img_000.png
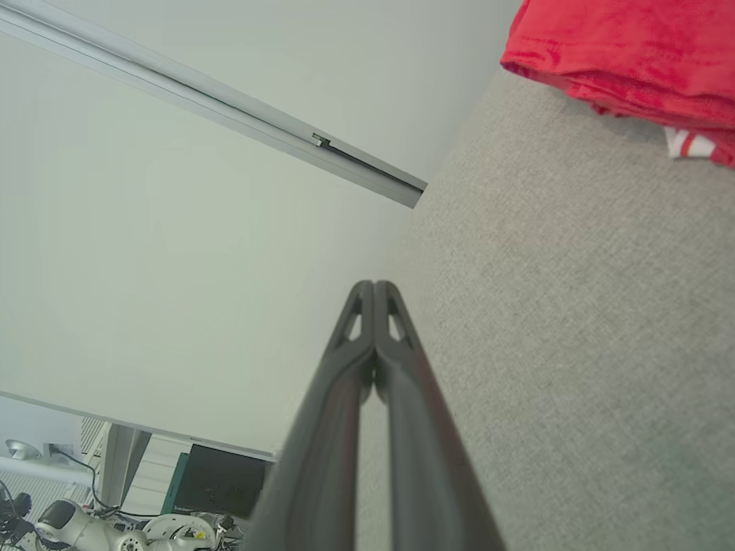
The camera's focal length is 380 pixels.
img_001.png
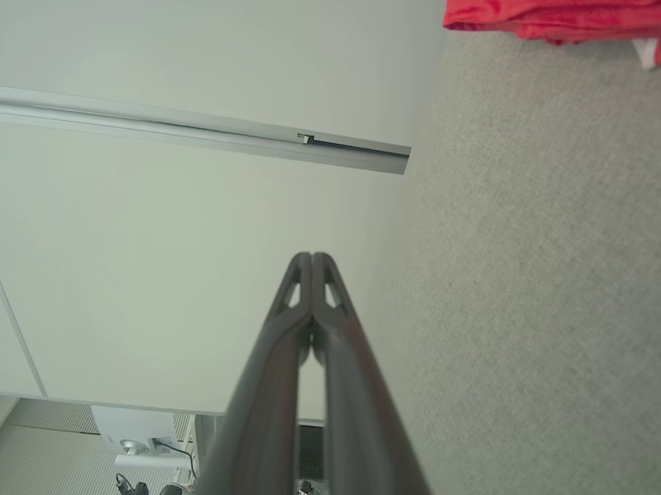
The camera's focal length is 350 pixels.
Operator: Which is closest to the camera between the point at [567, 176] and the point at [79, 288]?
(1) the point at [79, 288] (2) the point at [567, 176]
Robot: (2)
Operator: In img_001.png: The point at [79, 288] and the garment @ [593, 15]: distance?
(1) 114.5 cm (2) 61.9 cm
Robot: (1)
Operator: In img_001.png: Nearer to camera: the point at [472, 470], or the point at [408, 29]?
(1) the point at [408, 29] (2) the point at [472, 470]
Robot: (2)
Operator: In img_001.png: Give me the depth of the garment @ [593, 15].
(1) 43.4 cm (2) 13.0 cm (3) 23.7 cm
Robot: (2)
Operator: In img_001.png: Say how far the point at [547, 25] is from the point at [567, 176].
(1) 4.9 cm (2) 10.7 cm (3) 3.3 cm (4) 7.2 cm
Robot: (4)
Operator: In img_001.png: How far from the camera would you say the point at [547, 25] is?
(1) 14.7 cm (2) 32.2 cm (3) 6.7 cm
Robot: (1)
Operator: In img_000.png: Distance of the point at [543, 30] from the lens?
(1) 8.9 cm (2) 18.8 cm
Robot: (2)
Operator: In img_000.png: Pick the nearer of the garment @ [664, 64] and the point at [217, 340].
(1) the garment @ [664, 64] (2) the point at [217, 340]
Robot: (1)
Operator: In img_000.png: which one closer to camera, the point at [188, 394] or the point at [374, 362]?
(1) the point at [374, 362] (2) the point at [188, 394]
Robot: (1)
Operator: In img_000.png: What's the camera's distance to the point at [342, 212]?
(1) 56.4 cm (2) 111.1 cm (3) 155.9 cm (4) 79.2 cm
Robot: (4)
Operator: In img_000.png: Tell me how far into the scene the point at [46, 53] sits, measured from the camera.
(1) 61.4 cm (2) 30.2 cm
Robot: (1)
